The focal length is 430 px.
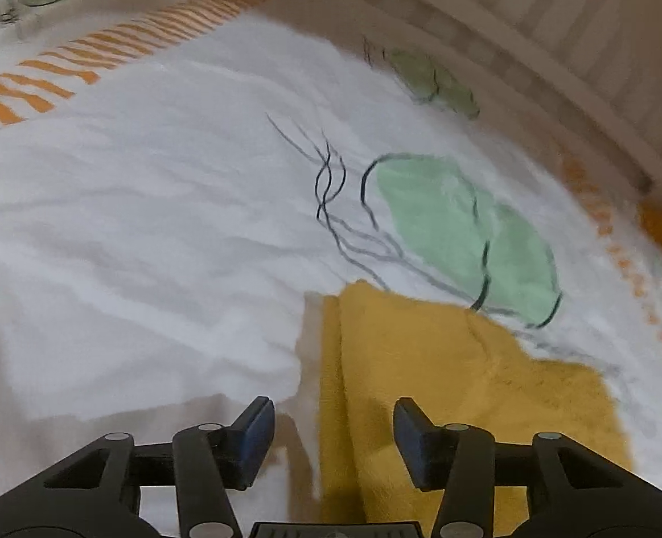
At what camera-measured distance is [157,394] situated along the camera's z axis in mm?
155

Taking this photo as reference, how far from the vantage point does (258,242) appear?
255mm

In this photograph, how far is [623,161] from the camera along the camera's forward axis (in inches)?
42.85

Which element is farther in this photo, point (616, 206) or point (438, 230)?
point (616, 206)

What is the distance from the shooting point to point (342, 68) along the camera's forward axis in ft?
2.04

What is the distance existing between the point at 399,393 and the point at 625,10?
130.9 cm

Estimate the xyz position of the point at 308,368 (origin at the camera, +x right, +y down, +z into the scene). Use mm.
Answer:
(-11, 48, 200)

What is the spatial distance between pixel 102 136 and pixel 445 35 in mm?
982

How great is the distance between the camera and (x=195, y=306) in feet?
0.65

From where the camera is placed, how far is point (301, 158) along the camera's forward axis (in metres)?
0.37

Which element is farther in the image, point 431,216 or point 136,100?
point 431,216

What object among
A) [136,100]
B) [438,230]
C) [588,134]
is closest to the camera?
[136,100]

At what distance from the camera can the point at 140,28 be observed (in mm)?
442

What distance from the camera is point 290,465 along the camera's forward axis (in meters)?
0.16

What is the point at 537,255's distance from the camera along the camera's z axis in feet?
1.43

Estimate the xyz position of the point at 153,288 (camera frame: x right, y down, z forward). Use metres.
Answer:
(-0.086, 0.008, 0.192)

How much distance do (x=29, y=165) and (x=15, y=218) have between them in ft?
0.17

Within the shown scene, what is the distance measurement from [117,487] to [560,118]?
131.4cm

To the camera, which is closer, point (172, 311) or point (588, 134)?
point (172, 311)

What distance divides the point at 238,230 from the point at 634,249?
0.87 m

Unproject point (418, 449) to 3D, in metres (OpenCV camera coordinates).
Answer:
(0.024, 0.049, 0.106)

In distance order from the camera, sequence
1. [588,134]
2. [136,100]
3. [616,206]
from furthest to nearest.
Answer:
[588,134] > [616,206] > [136,100]

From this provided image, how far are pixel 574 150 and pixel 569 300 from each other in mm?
832
